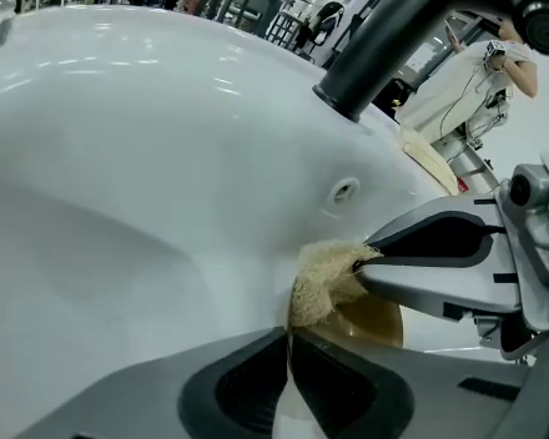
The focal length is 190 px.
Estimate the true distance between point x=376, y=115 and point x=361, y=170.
about 4.3 inches
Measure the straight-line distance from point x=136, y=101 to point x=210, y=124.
about 1.3 inches
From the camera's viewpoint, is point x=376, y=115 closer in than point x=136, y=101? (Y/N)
N
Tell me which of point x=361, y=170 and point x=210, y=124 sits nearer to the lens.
point x=210, y=124
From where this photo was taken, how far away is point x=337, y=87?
about 4.5 inches
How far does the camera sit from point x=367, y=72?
about 4.0 inches
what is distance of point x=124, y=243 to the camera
about 3.3 inches
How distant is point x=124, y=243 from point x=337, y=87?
about 6.4 inches
